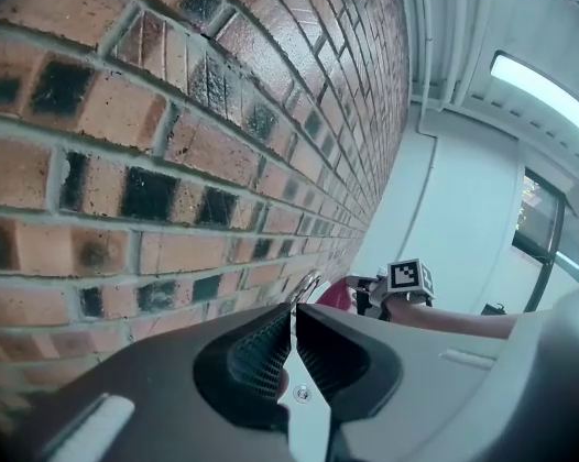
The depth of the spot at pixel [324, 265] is 710 millimetres.
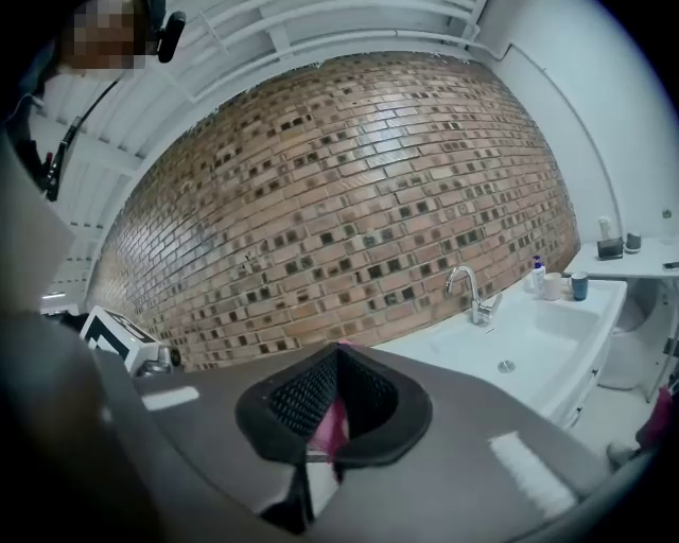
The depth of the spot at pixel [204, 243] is 642 millimetres.
